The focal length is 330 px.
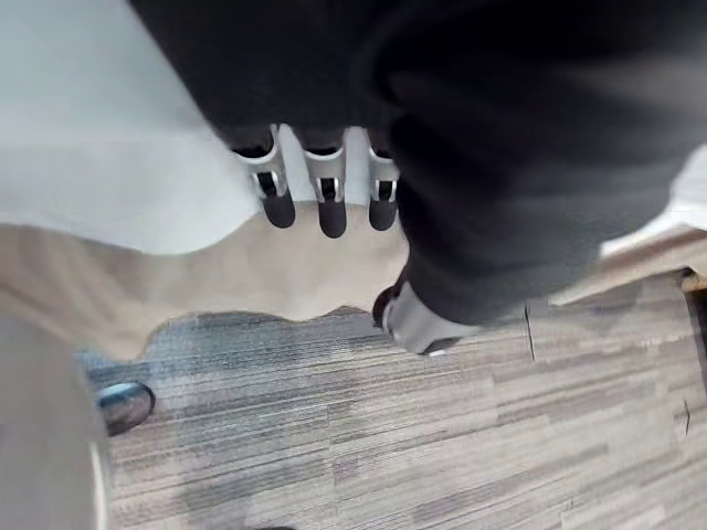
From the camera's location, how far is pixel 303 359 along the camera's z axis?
0.559m

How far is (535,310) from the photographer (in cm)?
78.1

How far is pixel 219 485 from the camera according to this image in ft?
1.600

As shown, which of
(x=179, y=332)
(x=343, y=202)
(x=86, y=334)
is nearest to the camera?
(x=343, y=202)

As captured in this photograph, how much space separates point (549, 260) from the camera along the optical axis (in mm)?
63

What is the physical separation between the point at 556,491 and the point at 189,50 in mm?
967

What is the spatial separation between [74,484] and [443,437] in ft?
1.969

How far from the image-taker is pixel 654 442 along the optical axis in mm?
868

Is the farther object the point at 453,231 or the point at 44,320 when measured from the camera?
the point at 44,320

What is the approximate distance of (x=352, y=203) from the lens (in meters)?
0.164

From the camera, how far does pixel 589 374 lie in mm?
814

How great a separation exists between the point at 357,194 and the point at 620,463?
1.046 m

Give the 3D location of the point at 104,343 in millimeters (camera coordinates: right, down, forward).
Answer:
(-144, 38, 186)

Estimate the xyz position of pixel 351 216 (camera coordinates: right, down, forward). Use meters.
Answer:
(-0.005, -0.030, 0.173)

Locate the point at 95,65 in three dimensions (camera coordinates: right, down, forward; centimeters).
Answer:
(-7.2, -5.6, 8.9)

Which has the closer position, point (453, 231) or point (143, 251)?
point (453, 231)

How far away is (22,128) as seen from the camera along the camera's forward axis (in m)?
0.104

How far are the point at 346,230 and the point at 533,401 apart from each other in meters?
0.753

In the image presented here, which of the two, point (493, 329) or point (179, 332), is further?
point (493, 329)

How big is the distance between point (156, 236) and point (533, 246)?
0.517 ft

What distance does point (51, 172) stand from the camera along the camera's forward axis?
0.122 metres

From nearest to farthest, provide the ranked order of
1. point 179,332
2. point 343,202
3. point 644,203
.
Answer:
point 644,203 → point 343,202 → point 179,332
